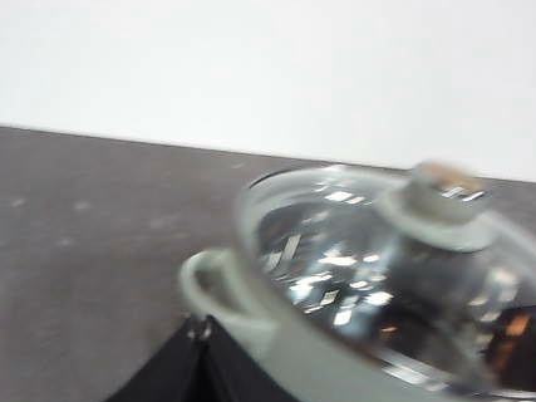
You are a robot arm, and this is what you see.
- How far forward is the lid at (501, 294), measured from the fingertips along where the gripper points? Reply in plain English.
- Looks like 252 mm.
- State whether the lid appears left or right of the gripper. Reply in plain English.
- For the lid, it's right.
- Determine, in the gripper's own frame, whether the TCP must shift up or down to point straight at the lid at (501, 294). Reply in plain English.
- Shift down.
